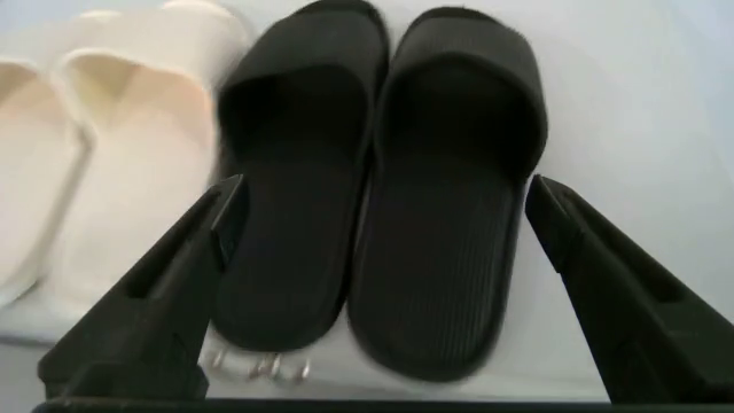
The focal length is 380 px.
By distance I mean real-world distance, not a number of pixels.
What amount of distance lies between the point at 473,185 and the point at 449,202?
1.9 centimetres

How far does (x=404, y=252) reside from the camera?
224mm

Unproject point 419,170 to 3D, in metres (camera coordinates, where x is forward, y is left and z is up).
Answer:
(0.241, -0.034, 0.023)

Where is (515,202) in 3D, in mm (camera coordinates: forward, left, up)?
(226, -91, 2)

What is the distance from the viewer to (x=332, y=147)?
252mm

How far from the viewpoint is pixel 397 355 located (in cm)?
20.5

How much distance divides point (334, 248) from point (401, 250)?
1.65 inches

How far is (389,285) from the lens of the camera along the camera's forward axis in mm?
218

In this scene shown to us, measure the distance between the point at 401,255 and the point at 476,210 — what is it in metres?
0.053

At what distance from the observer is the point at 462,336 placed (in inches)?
7.92

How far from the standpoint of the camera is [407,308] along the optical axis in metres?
0.212

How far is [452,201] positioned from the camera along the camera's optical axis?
23.1cm

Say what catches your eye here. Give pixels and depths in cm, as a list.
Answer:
- black slippers (446, 218): 22.8 cm

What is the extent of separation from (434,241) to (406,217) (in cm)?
2.3

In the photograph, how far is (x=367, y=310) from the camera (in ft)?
0.703
